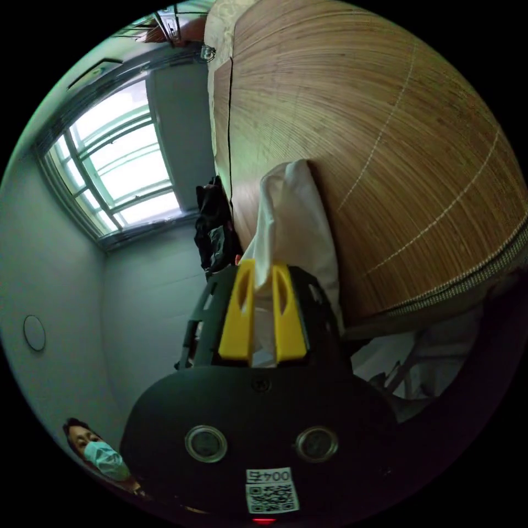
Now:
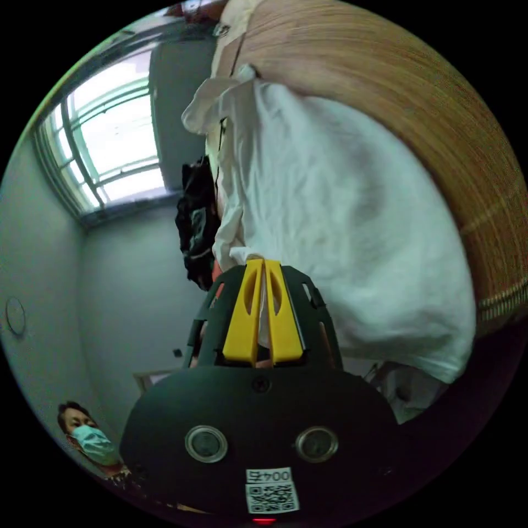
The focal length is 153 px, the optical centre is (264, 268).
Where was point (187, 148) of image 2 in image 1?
[196, 171]
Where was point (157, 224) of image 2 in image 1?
[175, 244]
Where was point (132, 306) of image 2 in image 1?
[156, 323]
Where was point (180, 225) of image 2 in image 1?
[199, 244]
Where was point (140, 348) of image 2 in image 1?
[165, 363]
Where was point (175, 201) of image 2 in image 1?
[192, 221]
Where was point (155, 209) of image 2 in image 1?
[173, 230]
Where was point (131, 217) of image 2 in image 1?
[150, 239]
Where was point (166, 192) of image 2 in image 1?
[182, 213]
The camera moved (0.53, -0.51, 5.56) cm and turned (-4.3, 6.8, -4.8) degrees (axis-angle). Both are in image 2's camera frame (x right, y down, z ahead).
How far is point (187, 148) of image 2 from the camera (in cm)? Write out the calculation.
In image 1: (196, 171)
Lens distortion: too large to triangulate
Estimated depth ≈ 193.5 cm
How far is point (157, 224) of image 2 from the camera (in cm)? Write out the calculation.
In image 1: (175, 244)
Lens distortion: too large to triangulate
Estimated depth ≈ 271.0 cm
